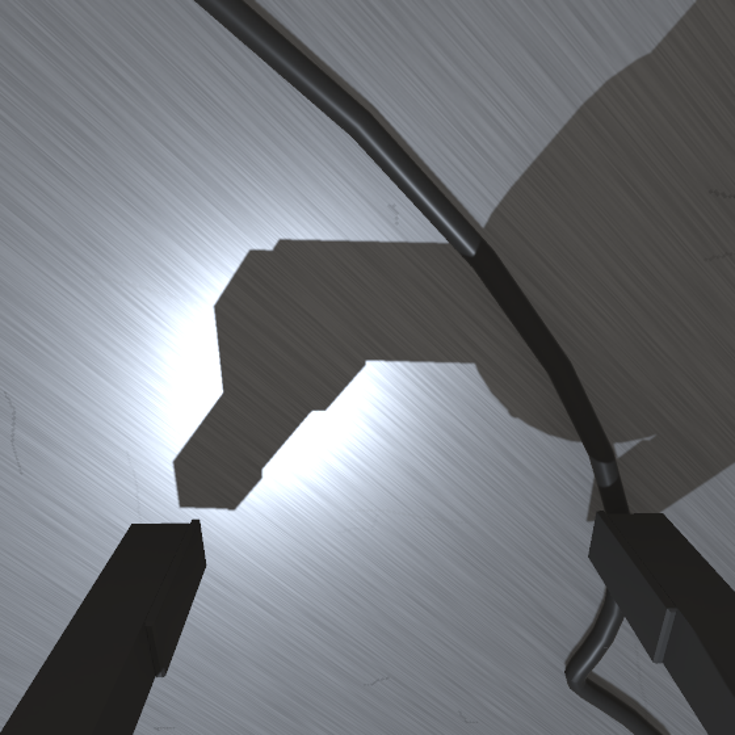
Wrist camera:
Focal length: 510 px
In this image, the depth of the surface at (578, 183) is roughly 103 mm.
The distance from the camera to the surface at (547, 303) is 112 mm.
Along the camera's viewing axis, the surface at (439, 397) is 120 mm out.
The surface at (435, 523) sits 132 mm from the camera.
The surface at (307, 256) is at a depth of 110 mm.
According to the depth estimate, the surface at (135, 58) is 98 mm from the camera.
